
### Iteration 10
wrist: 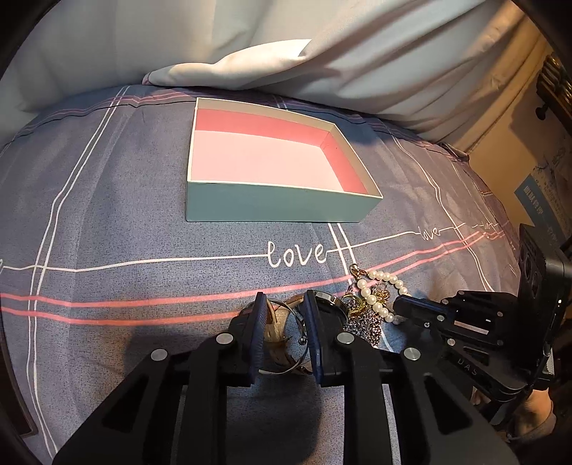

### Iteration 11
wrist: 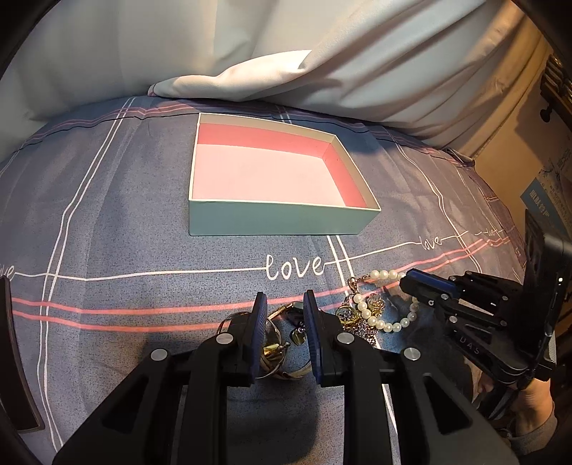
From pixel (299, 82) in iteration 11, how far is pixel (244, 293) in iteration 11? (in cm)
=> 33.5 centimeters
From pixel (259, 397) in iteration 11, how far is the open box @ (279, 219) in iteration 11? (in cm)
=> 15.1 centimeters
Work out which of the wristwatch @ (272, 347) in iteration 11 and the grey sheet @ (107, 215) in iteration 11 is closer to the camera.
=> The wristwatch
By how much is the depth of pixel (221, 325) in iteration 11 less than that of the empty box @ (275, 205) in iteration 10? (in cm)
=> 3.9 centimeters
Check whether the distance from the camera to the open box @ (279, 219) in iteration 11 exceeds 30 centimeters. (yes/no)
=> No
